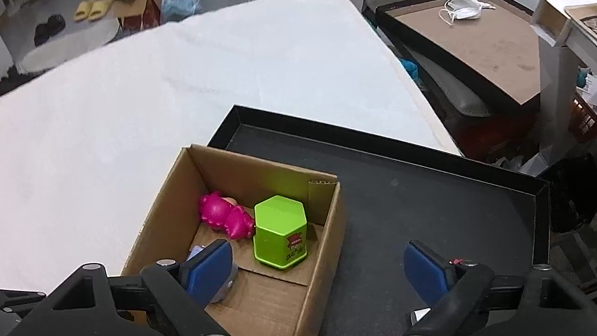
Which of the black tray at x=402, y=192 and the green hexagonal block is at the greater distance from the camera?

the black tray

Exceeds 30 millimetres in width: the green hexagonal block? Write 1 for yes and 0 for no.

1

Work out how long the green hexagonal block is.

72 millimetres

